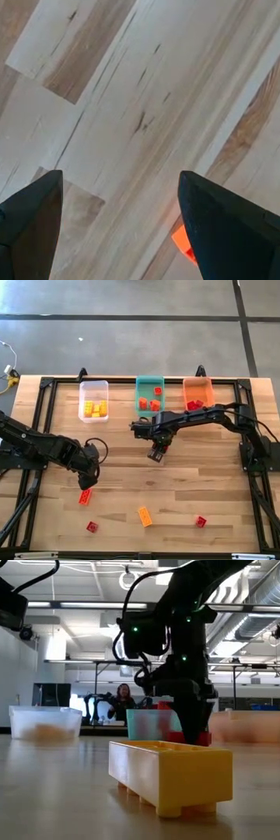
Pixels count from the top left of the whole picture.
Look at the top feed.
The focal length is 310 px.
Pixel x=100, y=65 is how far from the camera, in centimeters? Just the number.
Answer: 16.6
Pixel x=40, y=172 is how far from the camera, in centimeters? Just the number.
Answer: 16.8
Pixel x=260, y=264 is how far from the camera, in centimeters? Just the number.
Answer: 6.9
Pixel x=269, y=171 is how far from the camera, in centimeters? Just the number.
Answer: 19.9
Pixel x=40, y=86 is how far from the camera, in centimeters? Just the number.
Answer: 16.1
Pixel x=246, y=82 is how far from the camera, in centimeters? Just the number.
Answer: 18.7
